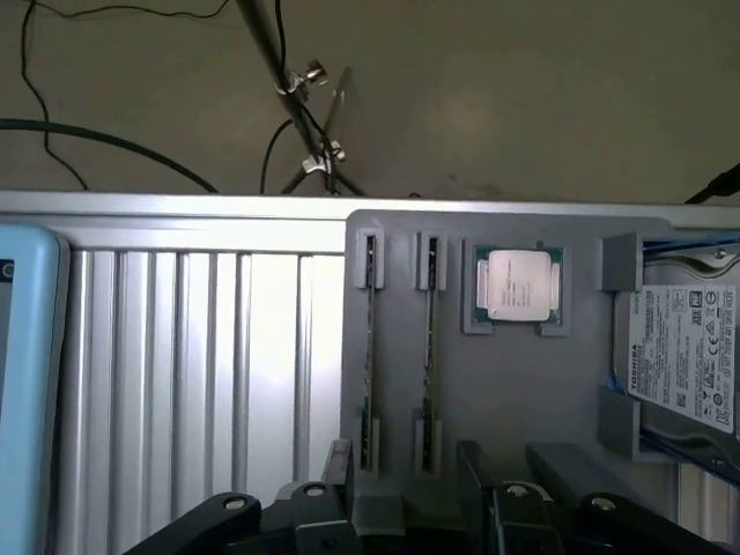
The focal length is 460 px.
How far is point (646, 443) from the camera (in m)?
0.24
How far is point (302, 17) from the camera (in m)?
1.18
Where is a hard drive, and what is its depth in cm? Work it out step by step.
Pixel: (674, 326)
Edges: (676, 249), (676, 454)
Size in the image = 454 - 249 = 205 px
True size ≈ 10.2 cm
Depth = focal length · true size / size in the image = 460 · 10.2 / 205 = 22.9 cm
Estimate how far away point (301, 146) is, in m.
1.17
